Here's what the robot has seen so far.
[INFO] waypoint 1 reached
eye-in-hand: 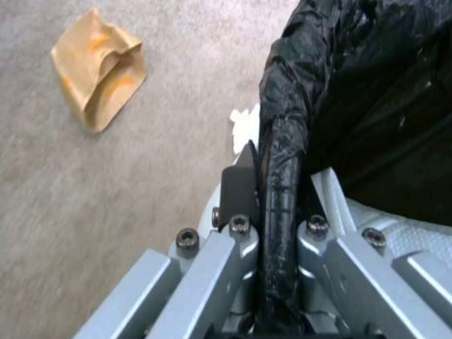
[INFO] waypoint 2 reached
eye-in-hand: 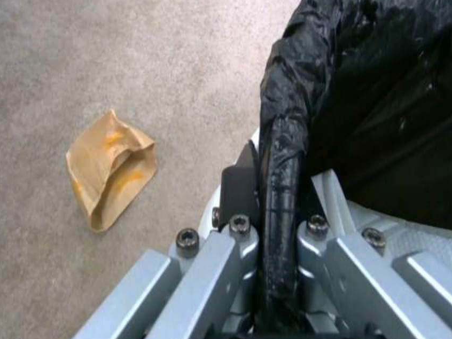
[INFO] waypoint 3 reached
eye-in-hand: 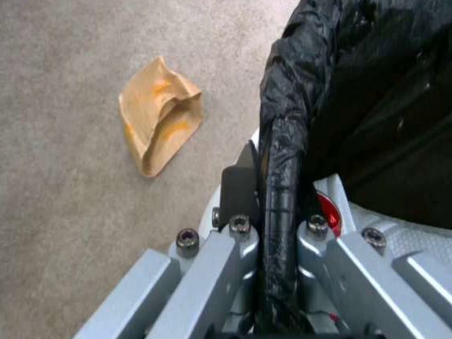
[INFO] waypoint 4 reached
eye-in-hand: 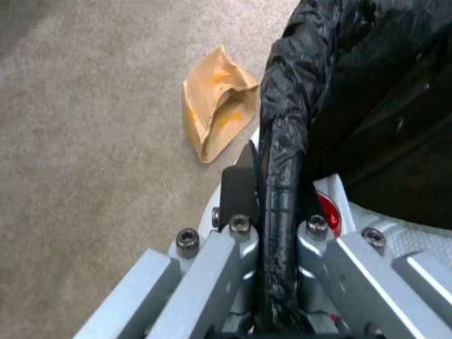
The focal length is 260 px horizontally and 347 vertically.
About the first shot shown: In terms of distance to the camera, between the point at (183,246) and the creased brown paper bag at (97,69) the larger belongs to the creased brown paper bag at (97,69).
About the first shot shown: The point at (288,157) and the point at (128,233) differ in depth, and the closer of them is the point at (288,157).
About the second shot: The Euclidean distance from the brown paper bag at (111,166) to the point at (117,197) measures 4.5 cm.
